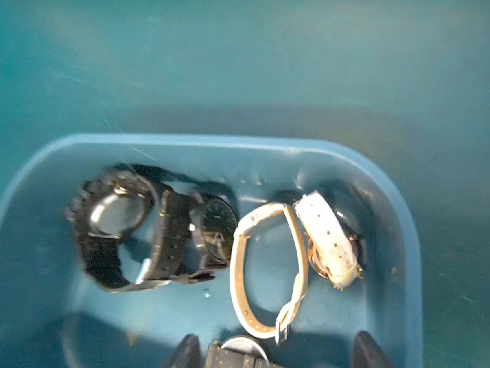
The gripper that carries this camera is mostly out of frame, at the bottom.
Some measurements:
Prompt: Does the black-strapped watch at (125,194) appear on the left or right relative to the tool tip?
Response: left

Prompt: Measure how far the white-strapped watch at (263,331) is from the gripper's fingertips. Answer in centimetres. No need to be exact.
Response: 8

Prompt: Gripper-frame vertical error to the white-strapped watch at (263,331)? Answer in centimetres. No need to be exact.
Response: 5 down

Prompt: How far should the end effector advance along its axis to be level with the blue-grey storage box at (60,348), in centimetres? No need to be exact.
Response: 7

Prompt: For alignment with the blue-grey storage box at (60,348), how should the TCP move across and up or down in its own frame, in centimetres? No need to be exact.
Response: 15 left, 9 down

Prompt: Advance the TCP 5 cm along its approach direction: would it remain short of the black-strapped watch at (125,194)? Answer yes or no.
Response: Yes.

